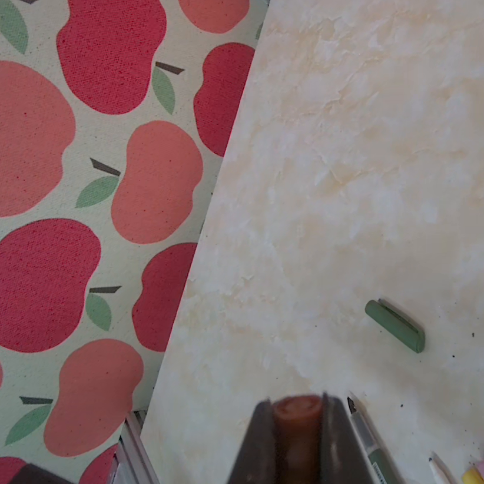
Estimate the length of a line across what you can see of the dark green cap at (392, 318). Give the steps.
Real size: about 5.6 cm
Edge pixels: (369, 300), (425, 344)
Apparent size = sqrt((425 - 369)^2 + (344 - 300)^2) = 71 px
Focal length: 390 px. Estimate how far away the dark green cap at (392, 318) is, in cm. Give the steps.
Distance from the camera = focal length * real size / apparent size = 390 * 5.6 / 71 = 30.8 cm
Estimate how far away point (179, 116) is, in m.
0.64
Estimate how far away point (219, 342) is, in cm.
52.1
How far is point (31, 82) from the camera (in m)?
0.52
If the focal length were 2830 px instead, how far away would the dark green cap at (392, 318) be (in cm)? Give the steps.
Distance from the camera = focal length * real size / apparent size = 2830 * 5.6 / 71 = 223.2 cm
